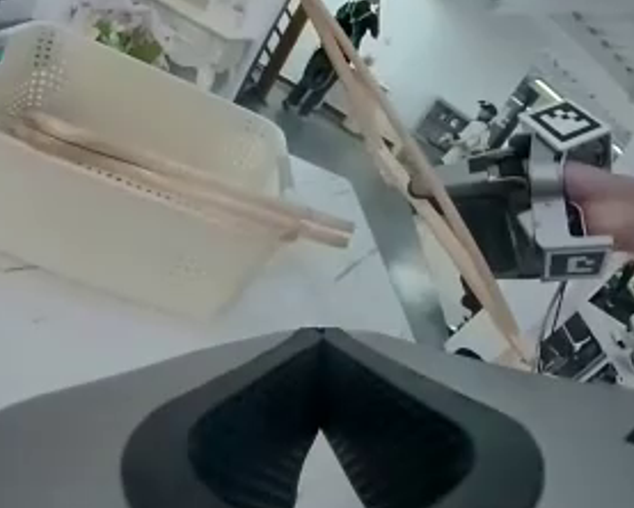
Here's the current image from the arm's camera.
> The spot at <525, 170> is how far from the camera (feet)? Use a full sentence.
The spot at <525, 170> sits 1 ft from the camera.
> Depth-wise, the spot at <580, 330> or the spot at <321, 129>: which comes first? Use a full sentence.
Of the spot at <580, 330> and the spot at <321, 129>, the camera is closer to the spot at <580, 330>.
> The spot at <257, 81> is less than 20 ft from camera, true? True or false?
true
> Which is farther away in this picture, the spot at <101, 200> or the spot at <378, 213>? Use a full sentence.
Of the pair the spot at <101, 200> and the spot at <378, 213>, the one farther out is the spot at <378, 213>.
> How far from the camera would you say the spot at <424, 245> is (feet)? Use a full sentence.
From the lens, the spot at <424, 245> is about 10 ft away.
